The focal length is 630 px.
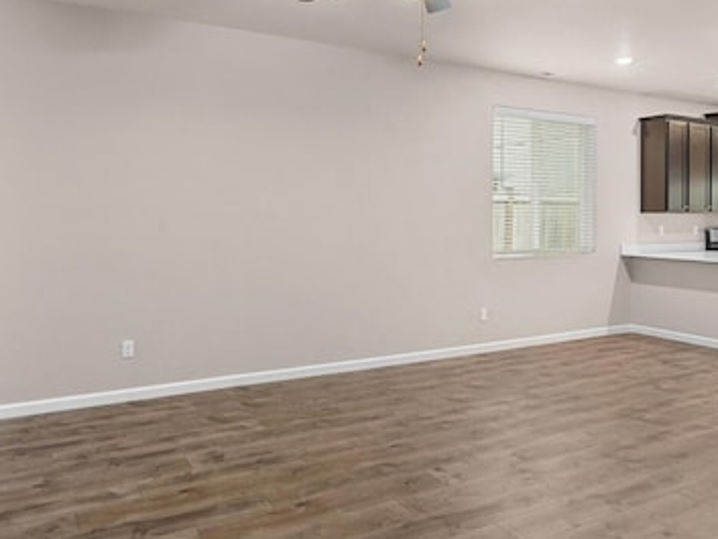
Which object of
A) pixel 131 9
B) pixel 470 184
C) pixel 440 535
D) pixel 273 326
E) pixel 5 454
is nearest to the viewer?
pixel 440 535

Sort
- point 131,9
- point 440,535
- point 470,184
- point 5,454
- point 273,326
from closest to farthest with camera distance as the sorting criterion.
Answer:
1. point 440,535
2. point 5,454
3. point 131,9
4. point 273,326
5. point 470,184

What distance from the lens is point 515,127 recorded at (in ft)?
20.3

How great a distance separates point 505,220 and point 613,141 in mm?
1760

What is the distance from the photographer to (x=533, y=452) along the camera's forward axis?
355 cm

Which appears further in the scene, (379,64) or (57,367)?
(379,64)

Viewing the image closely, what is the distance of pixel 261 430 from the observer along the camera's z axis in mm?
3829

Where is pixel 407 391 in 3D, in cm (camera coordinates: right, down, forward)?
(35, 89, 469)

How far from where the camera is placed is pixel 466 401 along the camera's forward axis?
4458 millimetres

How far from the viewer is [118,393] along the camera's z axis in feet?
14.2

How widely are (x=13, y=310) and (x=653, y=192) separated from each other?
6.36 metres

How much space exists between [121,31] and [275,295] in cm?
220

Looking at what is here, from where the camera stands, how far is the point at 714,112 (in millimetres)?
7687

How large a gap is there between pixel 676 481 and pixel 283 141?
11.1 feet

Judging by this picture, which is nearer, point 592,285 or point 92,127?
point 92,127

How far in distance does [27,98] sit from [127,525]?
2740 millimetres

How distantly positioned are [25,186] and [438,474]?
3055 mm

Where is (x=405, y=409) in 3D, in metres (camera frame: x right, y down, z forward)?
(0.31, 0.92, 4.26)

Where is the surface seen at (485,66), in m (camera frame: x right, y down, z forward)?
(1.17, -1.89, 5.76)

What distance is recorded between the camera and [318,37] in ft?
15.7

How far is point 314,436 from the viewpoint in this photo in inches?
147

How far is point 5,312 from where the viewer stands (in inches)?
155
